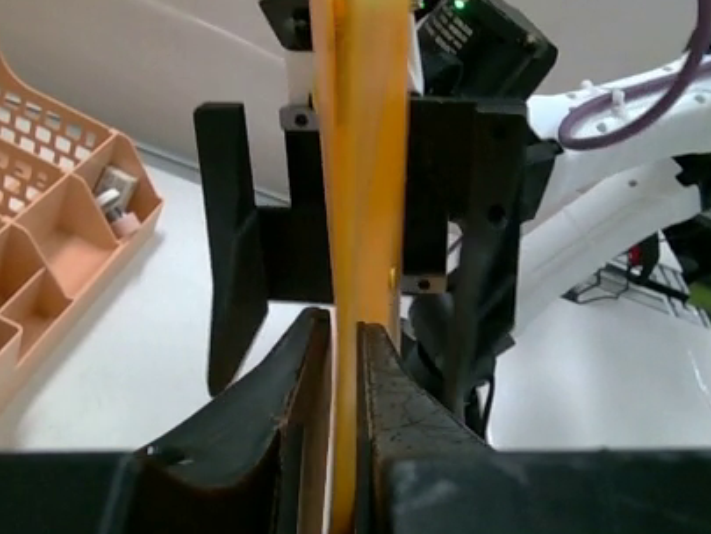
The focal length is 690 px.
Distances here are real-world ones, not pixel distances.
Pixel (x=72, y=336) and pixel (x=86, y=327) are 1.5 centimeters apart.
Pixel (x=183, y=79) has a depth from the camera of 78.5 centimeters.
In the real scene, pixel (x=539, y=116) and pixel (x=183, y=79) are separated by 49.0 centimeters, point to point.
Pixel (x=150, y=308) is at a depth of 62.5 centimeters.
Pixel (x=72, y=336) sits 56.8 centimeters from the camera.
